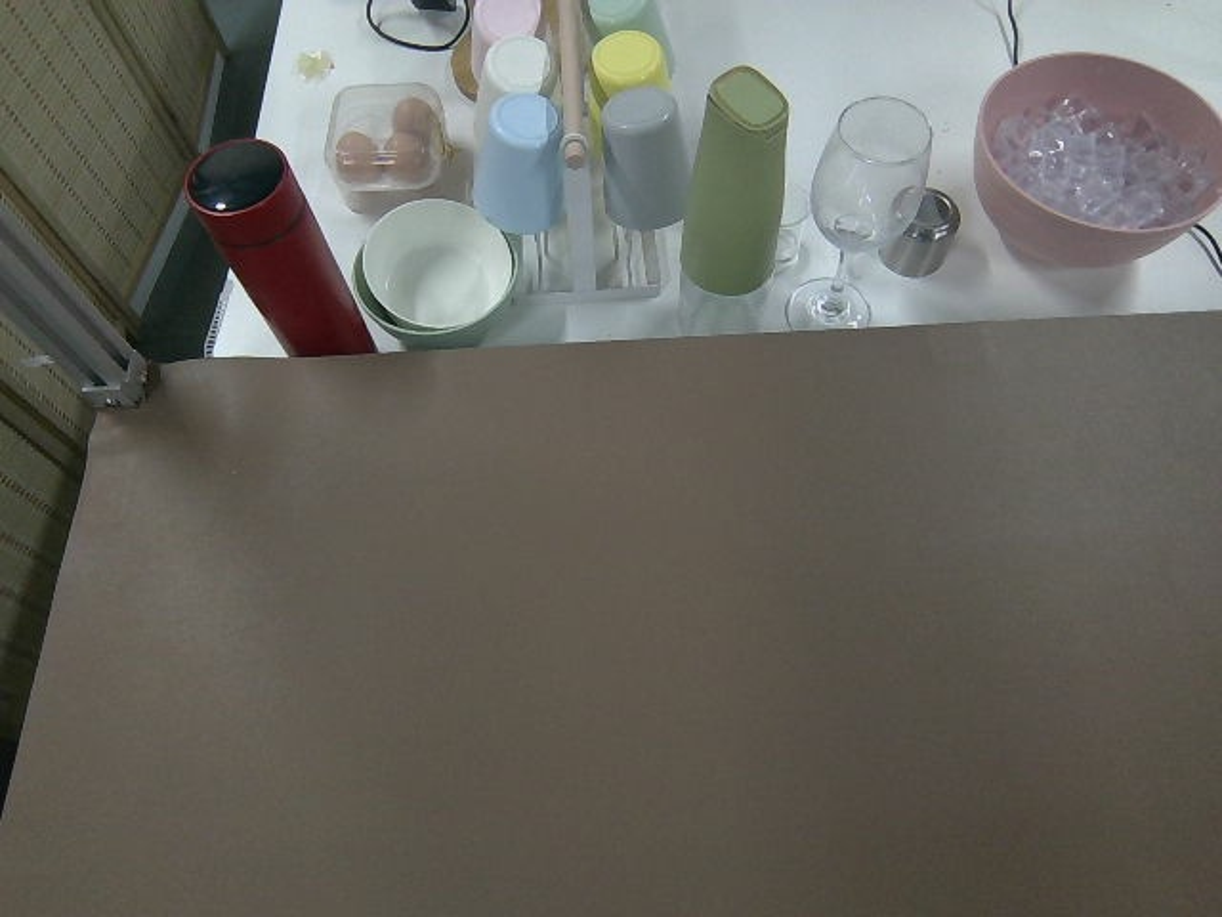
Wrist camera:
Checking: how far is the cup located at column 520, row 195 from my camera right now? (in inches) 26.2in.
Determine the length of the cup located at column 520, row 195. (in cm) 10.2cm.
